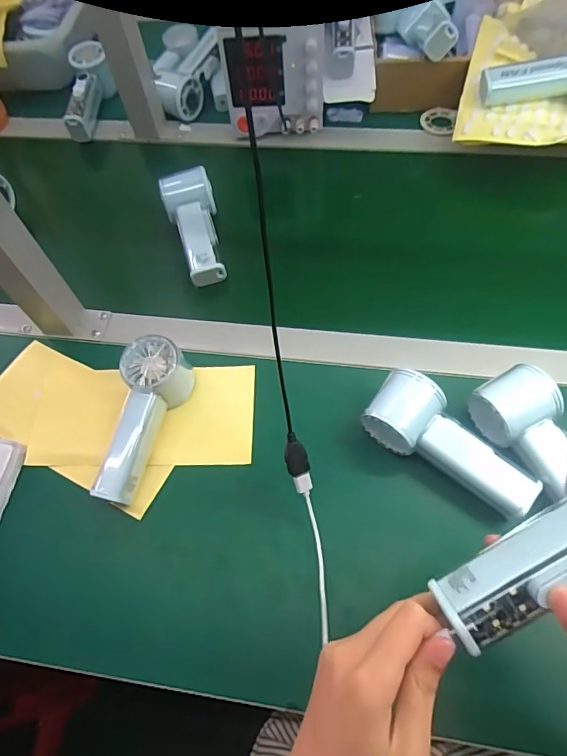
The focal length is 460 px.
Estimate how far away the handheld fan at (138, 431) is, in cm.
43.6
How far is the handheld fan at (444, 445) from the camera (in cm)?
39.6
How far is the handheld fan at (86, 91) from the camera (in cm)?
69.4
